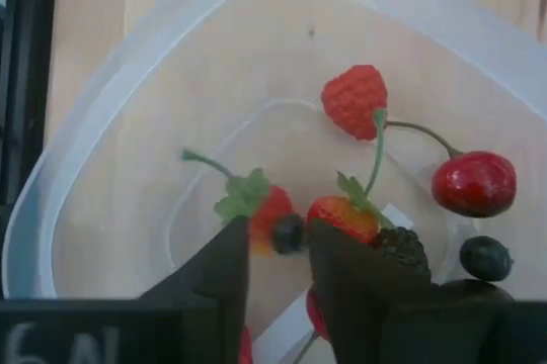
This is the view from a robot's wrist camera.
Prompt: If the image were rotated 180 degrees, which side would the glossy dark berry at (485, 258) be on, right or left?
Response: Left.

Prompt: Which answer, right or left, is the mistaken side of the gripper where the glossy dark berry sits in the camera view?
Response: Left.

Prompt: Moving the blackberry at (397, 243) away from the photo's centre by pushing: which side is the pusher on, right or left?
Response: Left.

